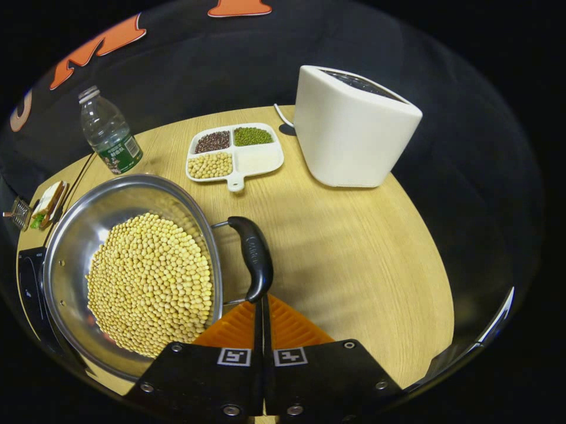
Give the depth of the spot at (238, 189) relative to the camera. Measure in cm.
About 22.0 cm.
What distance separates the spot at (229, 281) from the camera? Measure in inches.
About 7.0 in.
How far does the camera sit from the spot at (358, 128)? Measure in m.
About 0.171 m.
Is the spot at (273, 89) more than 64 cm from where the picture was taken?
No.
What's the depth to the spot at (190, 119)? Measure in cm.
About 39.1 cm.
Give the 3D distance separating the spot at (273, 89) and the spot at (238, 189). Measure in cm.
About 38.3 cm.
